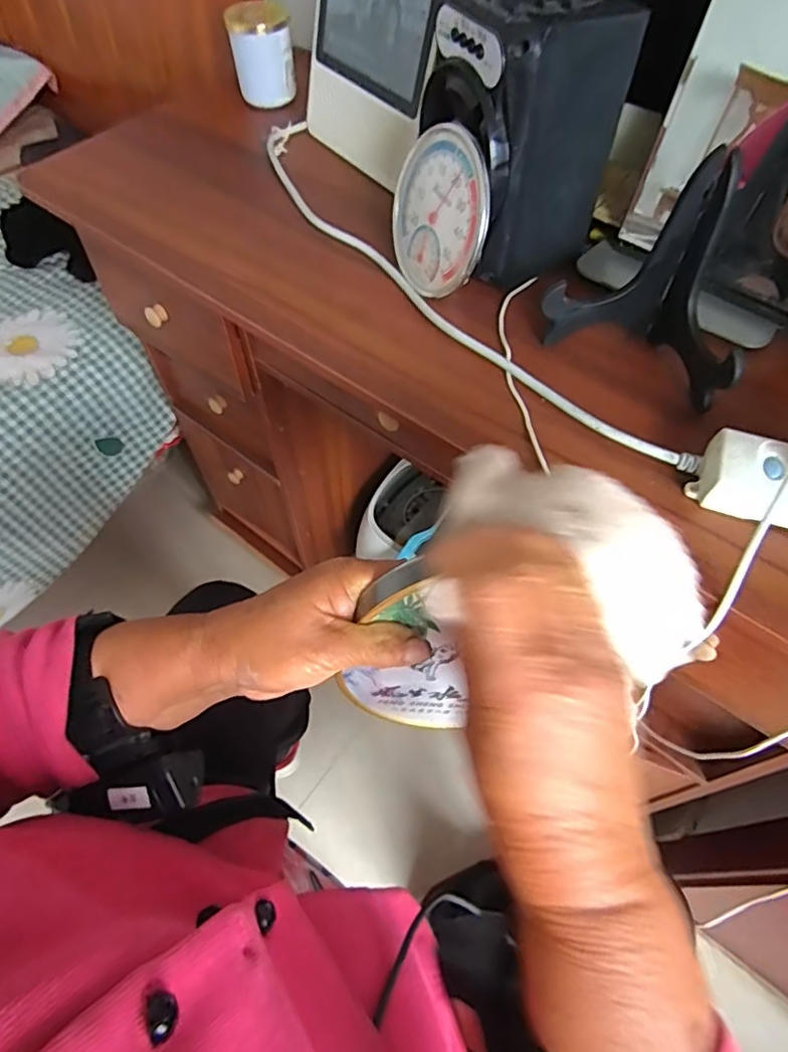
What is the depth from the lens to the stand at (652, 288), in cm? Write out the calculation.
Opposite edges: (705, 157), (703, 413)
True size across the view ~ 18.5 cm
Size in pixels = sqrt((705 - 703)**2 + (413 - 157)**2) = 256 px
Focal length ~ 580 px
Distance from the camera = focal length * true size / size in pixels = 580 * 18.5 / 256 = 41.9 cm
